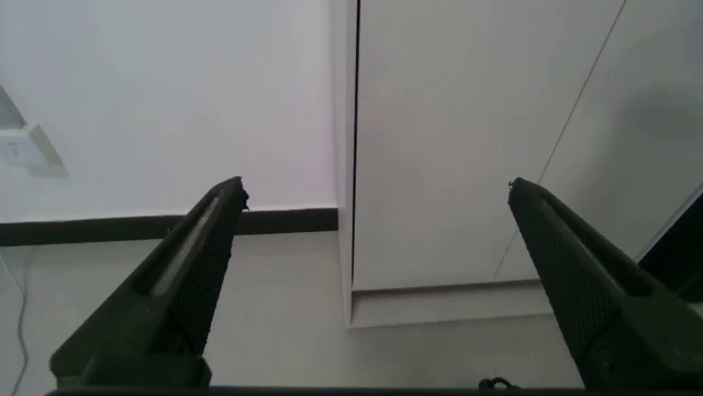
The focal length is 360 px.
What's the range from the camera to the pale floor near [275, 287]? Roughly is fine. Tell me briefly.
Somewhere near 788 mm.
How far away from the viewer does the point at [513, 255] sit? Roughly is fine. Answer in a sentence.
That's 612 mm.
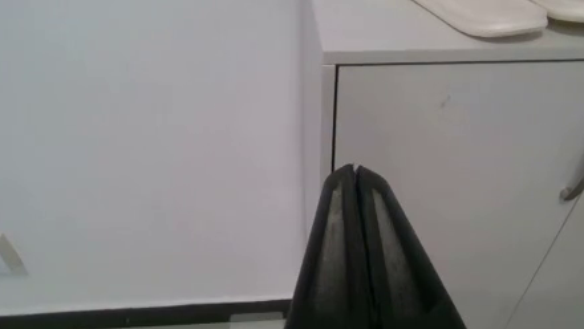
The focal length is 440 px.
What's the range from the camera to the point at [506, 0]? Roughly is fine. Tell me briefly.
Somewhere near 362 mm.
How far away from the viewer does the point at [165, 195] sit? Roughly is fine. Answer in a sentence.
That's 789 mm.
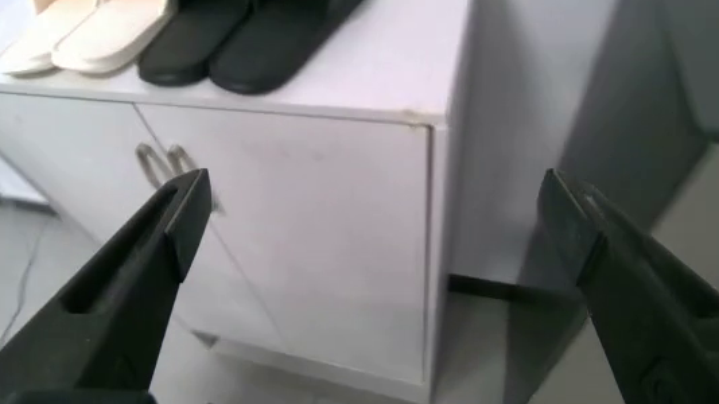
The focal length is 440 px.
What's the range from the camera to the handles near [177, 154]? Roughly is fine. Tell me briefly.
Somewhere near 488 mm.
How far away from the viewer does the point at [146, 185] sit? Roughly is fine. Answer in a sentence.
That's 574 mm.
